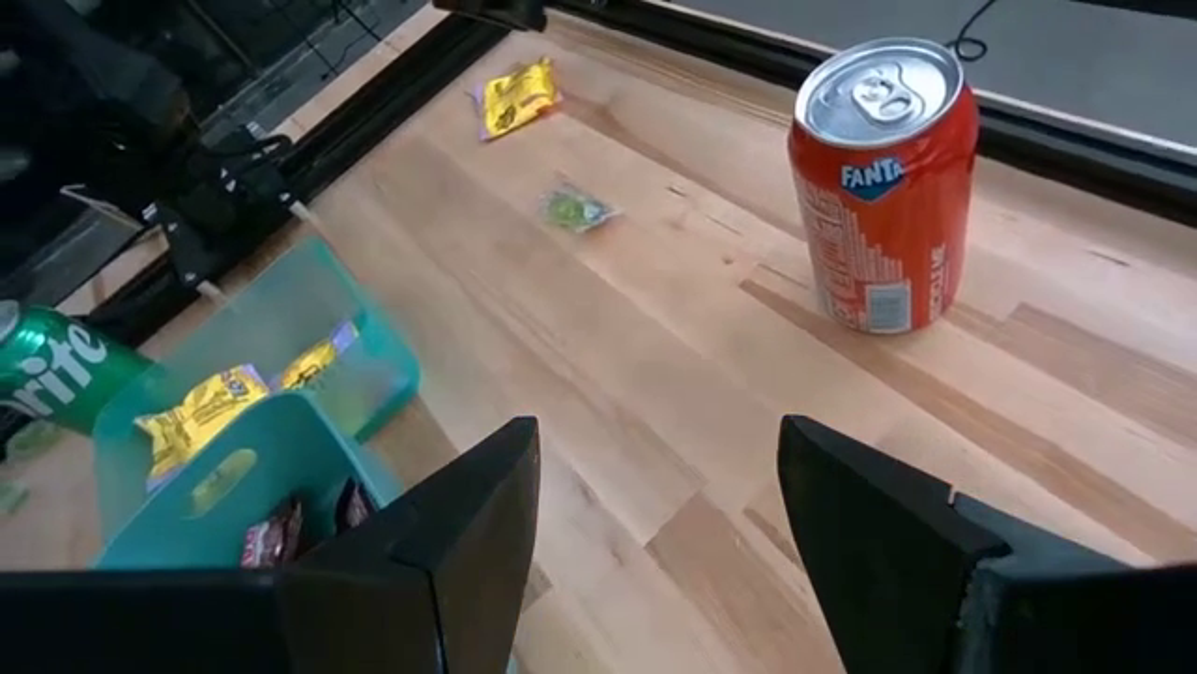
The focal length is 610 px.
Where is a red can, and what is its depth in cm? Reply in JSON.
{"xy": [883, 133], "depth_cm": 20.3}
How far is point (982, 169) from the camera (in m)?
0.326
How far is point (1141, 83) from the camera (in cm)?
131.2
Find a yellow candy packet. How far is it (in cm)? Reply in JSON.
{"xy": [517, 96], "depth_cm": 52.8}
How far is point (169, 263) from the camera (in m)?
0.563
